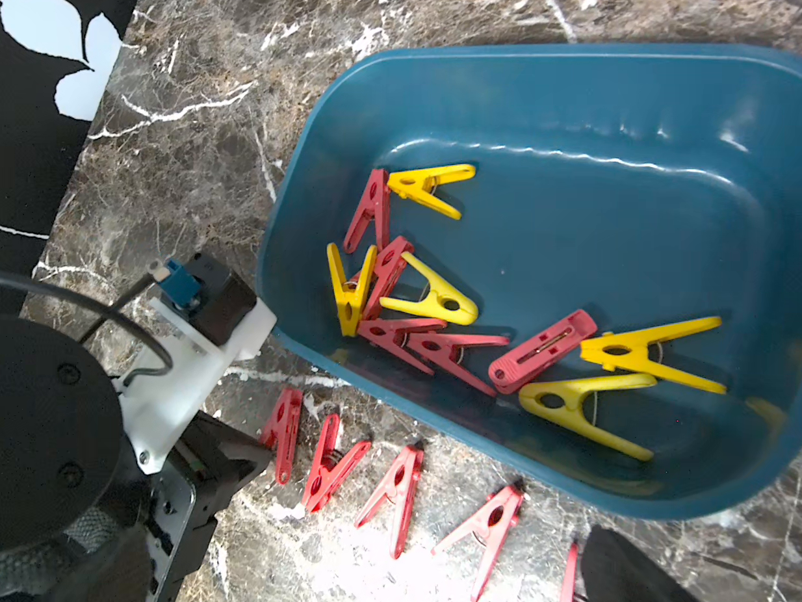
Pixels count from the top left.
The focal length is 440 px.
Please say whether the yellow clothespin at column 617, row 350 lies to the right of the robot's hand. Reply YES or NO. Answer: YES
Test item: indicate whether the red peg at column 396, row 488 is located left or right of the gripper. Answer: right
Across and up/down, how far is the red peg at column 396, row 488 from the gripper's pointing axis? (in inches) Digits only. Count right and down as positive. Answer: 1, 4
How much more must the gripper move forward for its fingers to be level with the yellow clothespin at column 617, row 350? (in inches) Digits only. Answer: 5
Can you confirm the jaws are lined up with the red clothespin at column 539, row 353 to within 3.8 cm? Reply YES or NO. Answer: NO
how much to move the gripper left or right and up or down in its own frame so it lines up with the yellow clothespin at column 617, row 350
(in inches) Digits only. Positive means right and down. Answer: 5, 1
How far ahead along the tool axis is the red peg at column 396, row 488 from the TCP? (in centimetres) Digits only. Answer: 11
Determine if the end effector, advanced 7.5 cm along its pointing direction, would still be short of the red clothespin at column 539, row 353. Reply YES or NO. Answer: YES
